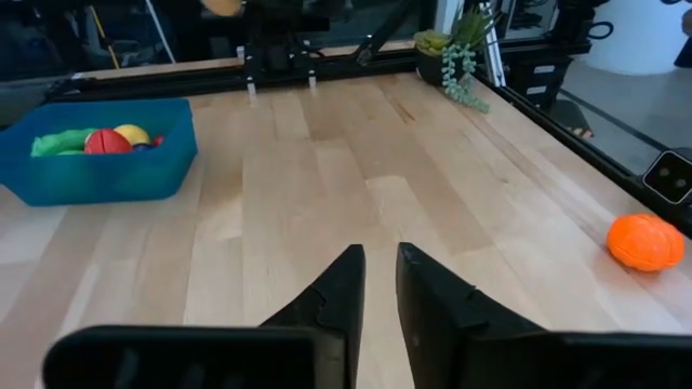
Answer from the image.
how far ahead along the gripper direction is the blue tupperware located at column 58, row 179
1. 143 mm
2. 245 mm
2
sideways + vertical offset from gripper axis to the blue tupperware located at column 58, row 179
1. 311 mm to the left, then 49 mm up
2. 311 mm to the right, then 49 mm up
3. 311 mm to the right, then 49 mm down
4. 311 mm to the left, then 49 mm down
4
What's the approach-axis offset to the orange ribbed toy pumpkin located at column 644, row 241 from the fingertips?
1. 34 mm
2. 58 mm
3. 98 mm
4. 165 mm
4
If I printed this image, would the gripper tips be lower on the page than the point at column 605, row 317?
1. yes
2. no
2
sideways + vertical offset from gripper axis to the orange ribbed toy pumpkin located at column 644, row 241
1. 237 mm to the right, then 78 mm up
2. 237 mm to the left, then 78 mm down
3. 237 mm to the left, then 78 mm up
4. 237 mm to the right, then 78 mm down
4
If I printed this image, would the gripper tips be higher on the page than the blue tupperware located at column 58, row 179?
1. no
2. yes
1
